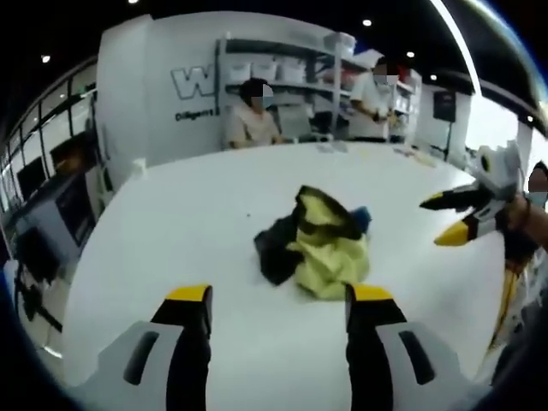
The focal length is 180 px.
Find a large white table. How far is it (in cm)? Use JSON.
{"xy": [188, 223], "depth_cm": 39.2}
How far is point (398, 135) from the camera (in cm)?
315.3
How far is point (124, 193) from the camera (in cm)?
51.9
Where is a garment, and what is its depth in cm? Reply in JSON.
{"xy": [321, 244], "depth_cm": 28.3}
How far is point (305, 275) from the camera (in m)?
0.247
